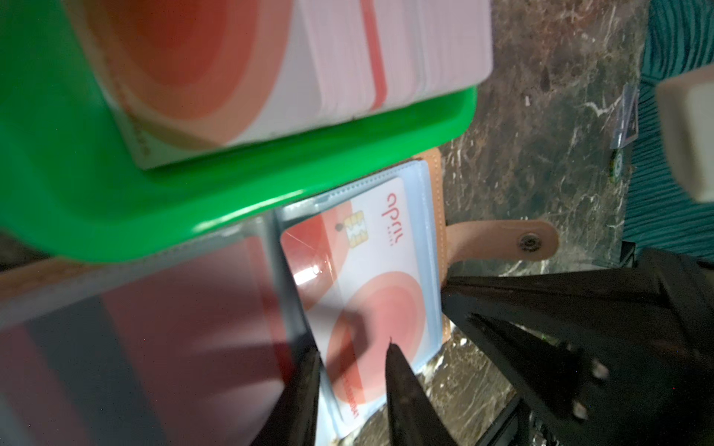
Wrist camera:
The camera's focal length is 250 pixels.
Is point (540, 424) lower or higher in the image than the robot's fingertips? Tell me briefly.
In the image, point (540, 424) appears lower than the robot's fingertips.
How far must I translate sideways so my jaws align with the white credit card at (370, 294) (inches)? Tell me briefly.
0.3 inches to the right, roughly.
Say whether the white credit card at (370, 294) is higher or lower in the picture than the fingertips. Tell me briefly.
The white credit card at (370, 294) is higher in the picture.
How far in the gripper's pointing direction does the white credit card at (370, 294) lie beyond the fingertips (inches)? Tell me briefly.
Approx. 0.6 inches.
